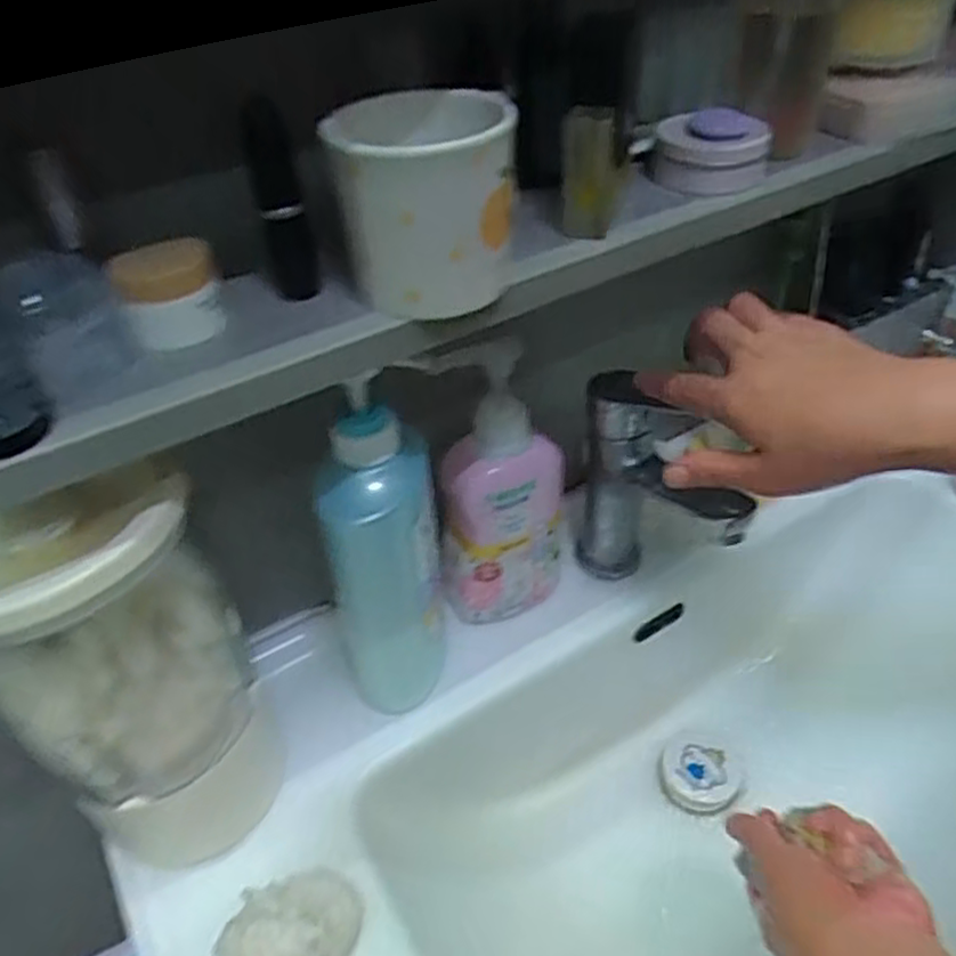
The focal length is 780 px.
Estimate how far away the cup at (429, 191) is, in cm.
32.3
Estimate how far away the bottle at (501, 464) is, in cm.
52.7
